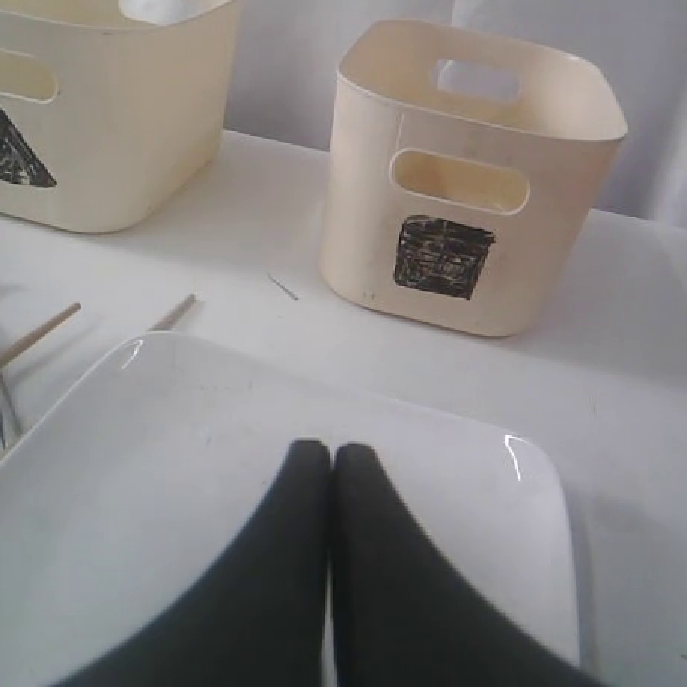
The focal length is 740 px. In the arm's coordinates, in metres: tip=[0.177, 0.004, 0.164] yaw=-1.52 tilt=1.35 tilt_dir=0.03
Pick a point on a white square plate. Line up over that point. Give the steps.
White square plate: at (155, 491)
Where the gripper would land: below the image
Gap right in the image ≈ -0.057 m
Gap up in the image ≈ 0.147 m
Image right, in the arm's axes = (cos(yaw), sin(yaw)) = (cos(-1.52), sin(-1.52)) = (0.051, -0.999)
Image up, in the arm's axes = (-sin(yaw), cos(yaw)) = (0.999, 0.051)
Move = gap right × image right + gap up × image up = -0.057 × (0.051, -0.999) + 0.147 × (0.999, 0.051) = (0.144, 0.064) m
Goal = tip + move = (0.177, 0.004) + (0.144, 0.064) = (0.321, 0.068) m
Length of the move = √(0.144² + 0.064²) = 0.158 m
Lined up already (within 0.02 m)? 0.158 ≥ 0.02, so no
